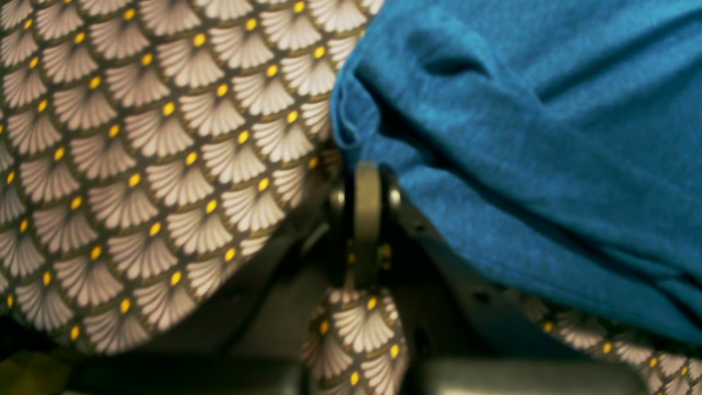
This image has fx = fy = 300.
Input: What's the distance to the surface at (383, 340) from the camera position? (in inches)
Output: 6.3 in
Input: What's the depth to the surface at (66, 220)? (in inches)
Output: 5.7 in
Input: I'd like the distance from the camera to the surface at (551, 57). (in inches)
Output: 5.8 in
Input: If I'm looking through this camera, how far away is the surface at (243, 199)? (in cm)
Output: 15.6 cm
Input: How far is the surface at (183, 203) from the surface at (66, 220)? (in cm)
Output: 5.6 cm
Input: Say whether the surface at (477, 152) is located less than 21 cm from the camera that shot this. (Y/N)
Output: Y
